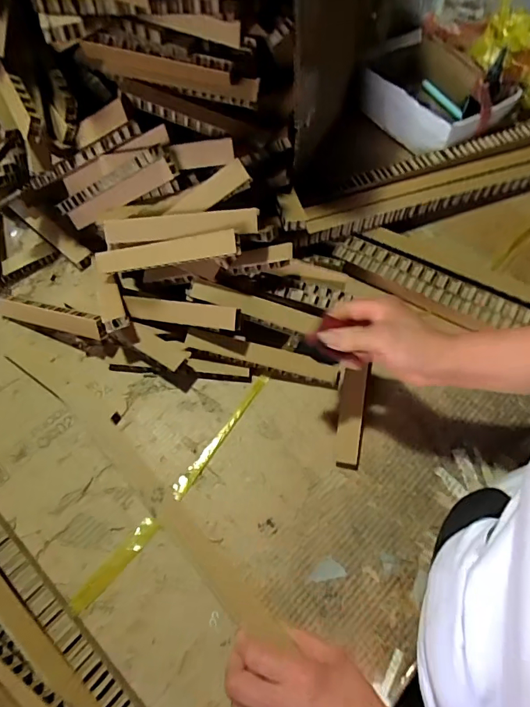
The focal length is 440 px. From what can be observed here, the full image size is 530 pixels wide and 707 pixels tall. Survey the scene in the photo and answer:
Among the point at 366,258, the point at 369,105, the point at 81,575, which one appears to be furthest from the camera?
the point at 369,105

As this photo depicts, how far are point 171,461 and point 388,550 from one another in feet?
0.884

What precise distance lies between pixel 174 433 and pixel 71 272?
1.008 ft

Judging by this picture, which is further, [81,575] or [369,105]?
[369,105]

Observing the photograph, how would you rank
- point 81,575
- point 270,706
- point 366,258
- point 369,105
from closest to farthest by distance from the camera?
point 270,706 → point 81,575 → point 366,258 → point 369,105

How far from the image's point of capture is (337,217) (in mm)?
635

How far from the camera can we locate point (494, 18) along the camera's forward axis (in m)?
0.751

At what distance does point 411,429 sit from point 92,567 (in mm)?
412

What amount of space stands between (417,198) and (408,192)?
0.68 inches

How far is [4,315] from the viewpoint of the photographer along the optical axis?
2.033ft

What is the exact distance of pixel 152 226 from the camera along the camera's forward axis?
544 mm

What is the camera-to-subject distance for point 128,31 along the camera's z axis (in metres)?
0.499

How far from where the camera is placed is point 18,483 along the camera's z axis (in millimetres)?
526

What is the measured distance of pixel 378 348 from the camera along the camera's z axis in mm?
436

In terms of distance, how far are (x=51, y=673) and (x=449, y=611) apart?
1.220ft

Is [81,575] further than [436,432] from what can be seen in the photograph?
No

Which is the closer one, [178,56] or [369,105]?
[178,56]

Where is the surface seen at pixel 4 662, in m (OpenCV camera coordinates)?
(-0.243, 0.288, 0.396)

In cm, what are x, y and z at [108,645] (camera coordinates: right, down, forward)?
(-16.6, 30.9, 45.6)

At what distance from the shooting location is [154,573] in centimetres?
48.1

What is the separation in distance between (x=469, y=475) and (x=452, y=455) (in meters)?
0.028

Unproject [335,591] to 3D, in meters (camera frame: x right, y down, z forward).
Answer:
(0.076, 0.259, 0.483)

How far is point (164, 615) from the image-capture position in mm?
468
